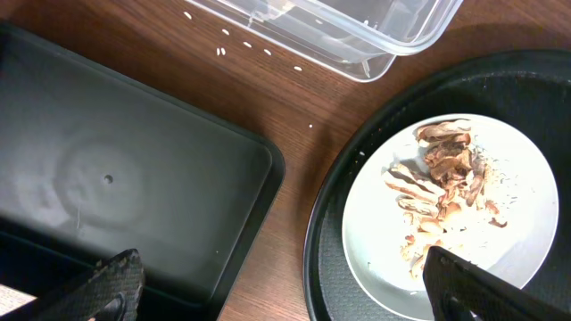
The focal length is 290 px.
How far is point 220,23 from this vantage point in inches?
9.37

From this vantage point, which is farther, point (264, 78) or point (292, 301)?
point (292, 301)

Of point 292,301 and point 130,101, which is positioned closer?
point 130,101

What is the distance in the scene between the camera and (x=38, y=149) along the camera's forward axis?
0.25 m

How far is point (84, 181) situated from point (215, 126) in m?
0.13

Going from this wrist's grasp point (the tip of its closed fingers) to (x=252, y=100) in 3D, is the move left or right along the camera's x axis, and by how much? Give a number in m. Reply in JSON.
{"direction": "left", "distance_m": 0.029}

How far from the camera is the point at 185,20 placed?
237 mm

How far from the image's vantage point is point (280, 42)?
0.785ft

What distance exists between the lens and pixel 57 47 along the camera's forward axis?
0.23 m

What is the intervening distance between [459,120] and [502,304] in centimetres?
21.1

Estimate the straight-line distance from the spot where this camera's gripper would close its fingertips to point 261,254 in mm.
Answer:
183

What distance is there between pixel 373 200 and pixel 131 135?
0.713 ft

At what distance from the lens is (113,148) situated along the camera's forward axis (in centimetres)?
25.0

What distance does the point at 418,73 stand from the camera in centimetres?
24.7

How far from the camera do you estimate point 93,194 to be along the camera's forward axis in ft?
0.84

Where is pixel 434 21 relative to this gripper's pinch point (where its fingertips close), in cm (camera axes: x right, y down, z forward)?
(8.1, -11.0, 6.1)

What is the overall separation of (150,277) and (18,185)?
0.14m

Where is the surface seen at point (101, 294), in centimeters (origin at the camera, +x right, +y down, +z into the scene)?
(-4.8, 3.4, 7.4)

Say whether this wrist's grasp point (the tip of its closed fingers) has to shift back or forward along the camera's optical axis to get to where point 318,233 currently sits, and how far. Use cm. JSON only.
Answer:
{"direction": "forward", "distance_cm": 16.0}

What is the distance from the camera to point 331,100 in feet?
0.82

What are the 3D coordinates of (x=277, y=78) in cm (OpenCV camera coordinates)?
(-0.8, -7.0, 24.6)

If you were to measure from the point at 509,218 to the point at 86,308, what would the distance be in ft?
1.02

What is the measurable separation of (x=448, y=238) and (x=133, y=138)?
0.957ft

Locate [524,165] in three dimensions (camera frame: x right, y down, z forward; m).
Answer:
(0.203, 0.003, 0.245)
